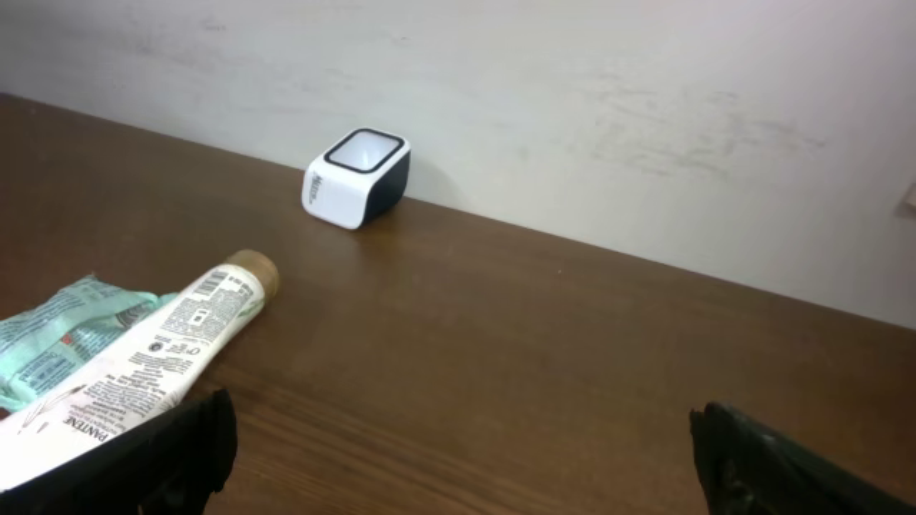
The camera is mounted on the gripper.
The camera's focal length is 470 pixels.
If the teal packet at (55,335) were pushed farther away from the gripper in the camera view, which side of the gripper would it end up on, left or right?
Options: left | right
left
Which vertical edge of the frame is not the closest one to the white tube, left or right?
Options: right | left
right
